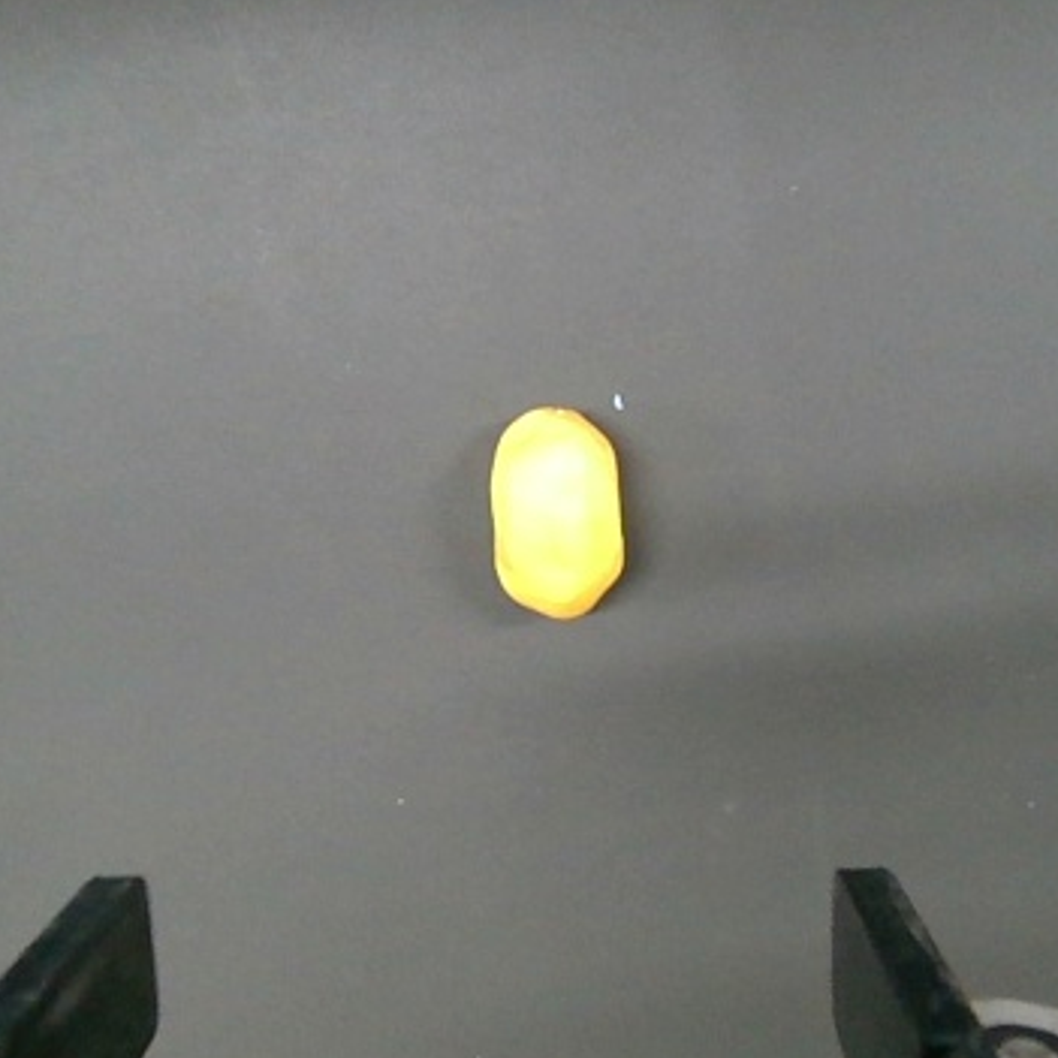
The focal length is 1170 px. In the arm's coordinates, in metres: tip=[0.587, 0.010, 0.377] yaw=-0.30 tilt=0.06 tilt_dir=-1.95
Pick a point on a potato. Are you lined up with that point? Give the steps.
Potato: pixel (559, 513)
Where the gripper would land: (549, 542)
Offset right in the picture ~ 0.005 m
Offset up in the picture ~ 0.012 m
Picture right, in the arm's axes = (cos(yaw), sin(yaw)) = (cos(-0.30), sin(-0.30)) = (0.955, -0.296)
Picture up, in the arm's axes = (-sin(yaw), cos(yaw)) = (0.296, 0.955)
Move = offset right * picture right + offset up * picture up = 0.005 * (0.955, -0.296) + 0.012 * (0.296, 0.955) = (0.008, 0.010) m
Goal = tip + move = (0.587, 0.010) + (0.008, 0.010) = (0.595, 0.020) m
Length of the move = sqrt(0.008**2 + 0.010**2) = 0.013 m
Lined up (within 0.02 m)? 0.013 < 0.02, so yes
